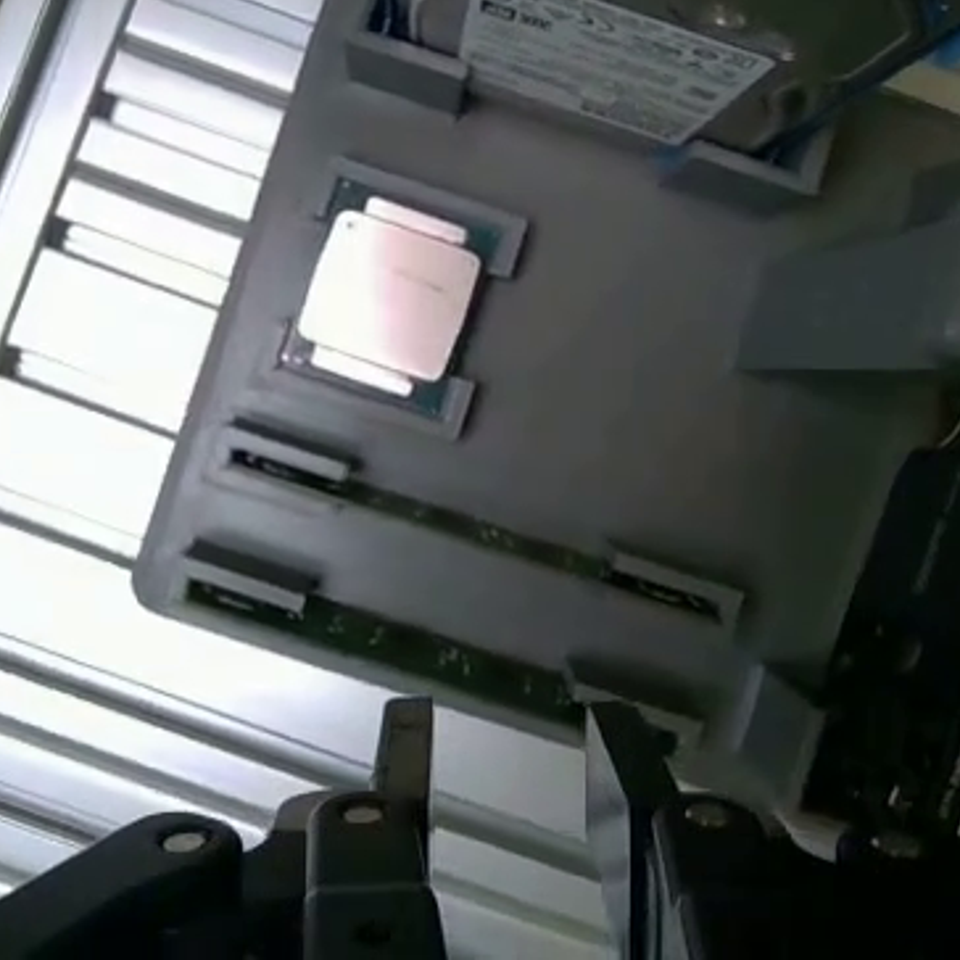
The breadth of the square processor is about 1.7 inches.
In this image, the depth of the square processor is roughly 11.2 inches.
